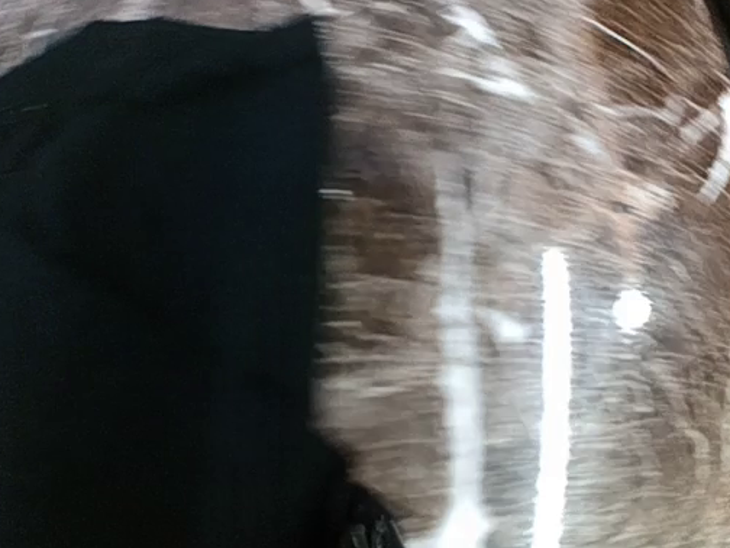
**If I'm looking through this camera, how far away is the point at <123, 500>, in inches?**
4.1 in

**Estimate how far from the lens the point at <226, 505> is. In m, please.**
0.107 m

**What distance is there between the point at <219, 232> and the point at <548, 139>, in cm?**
10.0 cm

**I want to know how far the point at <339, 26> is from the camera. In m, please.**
0.154 m

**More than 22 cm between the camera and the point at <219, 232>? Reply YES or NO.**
NO

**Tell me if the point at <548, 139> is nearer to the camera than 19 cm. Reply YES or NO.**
YES

